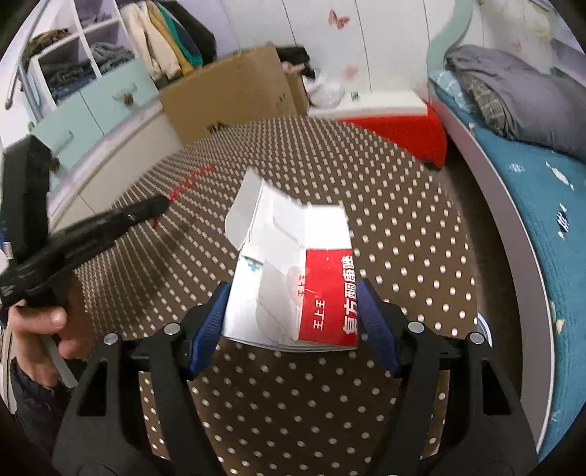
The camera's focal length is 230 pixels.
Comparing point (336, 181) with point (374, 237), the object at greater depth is point (336, 181).
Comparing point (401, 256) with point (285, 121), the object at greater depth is point (285, 121).
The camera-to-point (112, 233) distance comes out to 115 mm.
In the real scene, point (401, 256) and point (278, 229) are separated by 81 mm, point to point.
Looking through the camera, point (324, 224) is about 153 mm away.
